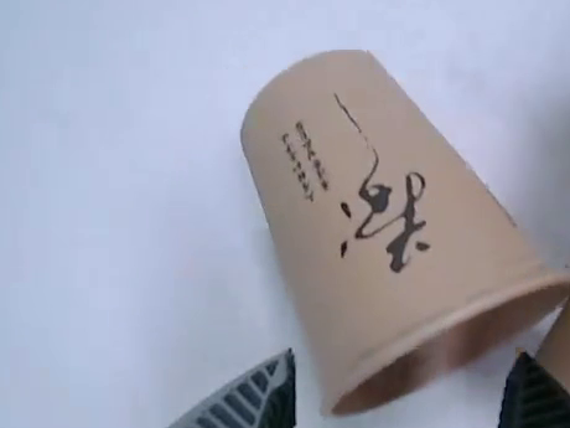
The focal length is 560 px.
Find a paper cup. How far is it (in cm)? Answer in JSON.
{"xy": [410, 273], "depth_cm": 11.6}
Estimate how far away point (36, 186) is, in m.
0.316
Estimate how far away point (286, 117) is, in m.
0.147
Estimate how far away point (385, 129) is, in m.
0.136
